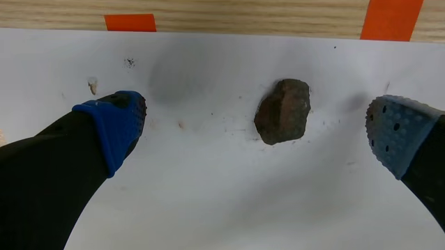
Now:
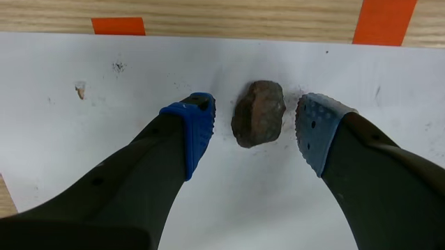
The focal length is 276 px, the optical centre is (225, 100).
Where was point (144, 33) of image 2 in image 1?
[155, 29]
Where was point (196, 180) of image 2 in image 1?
[205, 176]
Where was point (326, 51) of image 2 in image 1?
[334, 47]
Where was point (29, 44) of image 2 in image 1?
[45, 41]
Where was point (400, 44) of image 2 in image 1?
[408, 40]
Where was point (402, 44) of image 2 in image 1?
[411, 39]
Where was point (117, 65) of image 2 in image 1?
[128, 60]
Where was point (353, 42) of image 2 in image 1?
[361, 37]
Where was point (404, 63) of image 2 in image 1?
[412, 58]
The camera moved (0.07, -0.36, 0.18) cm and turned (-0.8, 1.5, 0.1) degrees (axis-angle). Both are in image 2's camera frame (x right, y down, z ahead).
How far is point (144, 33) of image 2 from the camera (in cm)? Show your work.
Match in image 1: (155, 29)
Lens distortion: small
With the camera's turn undone = (155, 29) rotated by (0.8, -1.5, -0.1) degrees = (147, 24)
Shift in y = 24 - 33 = -9 px, too small to triangulate
Depth by eye ≈ 10.7 cm
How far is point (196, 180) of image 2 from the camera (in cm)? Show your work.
Match in image 1: (205, 176)
Lens distortion: small
With the camera's turn undone = (205, 176) rotated by (0.8, -1.5, -0.1) degrees = (198, 172)
Shift in y = 172 - 180 = -8 px, too small to triangulate
Depth by eye ≈ 14.3 cm
